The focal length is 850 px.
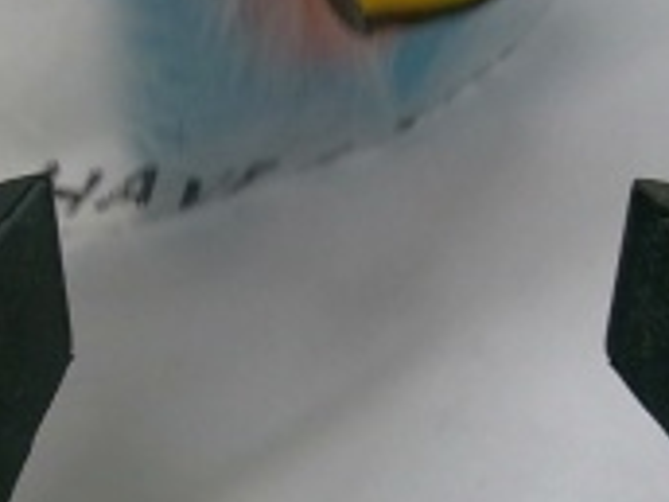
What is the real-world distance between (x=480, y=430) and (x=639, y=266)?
76 millimetres

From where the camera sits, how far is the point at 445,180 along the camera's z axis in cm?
21.7

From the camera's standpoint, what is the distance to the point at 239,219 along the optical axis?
201mm

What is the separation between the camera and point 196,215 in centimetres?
20.0

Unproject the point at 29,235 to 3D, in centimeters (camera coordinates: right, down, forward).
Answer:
(-3.6, -0.2, 9.7)

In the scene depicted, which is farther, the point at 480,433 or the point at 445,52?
the point at 445,52

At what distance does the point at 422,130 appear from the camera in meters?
0.227

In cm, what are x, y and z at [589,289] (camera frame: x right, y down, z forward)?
(5.9, 0.9, 20.1)

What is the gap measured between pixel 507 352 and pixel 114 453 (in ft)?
0.283

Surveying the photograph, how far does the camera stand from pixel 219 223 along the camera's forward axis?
0.656 feet

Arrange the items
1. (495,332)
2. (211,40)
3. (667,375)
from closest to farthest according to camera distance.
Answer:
(667,375) < (211,40) < (495,332)

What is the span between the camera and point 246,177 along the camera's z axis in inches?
7.96

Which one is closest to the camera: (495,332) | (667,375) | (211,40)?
(667,375)

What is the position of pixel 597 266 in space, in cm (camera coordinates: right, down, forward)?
(6.2, 0.4, 20.6)

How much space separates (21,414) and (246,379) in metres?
0.085

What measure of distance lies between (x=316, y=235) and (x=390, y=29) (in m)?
0.050

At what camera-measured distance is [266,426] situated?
17.0 cm

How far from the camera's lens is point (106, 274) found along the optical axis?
188 millimetres

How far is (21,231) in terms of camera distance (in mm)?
95

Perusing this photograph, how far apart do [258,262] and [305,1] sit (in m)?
0.060

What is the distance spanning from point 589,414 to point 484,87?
10.1cm
